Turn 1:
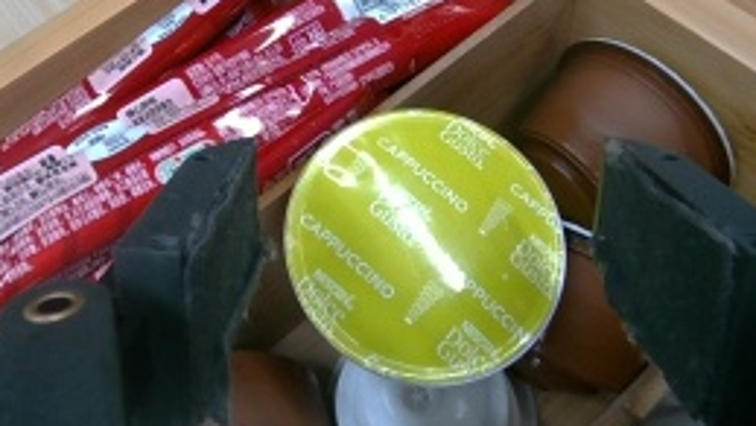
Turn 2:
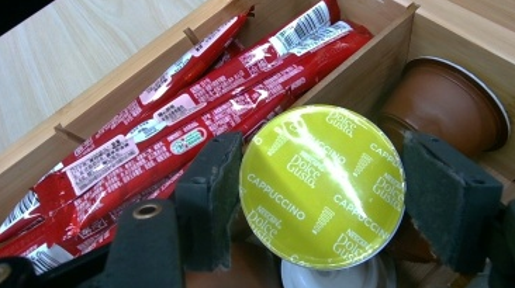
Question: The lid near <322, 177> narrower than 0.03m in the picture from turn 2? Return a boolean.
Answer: false

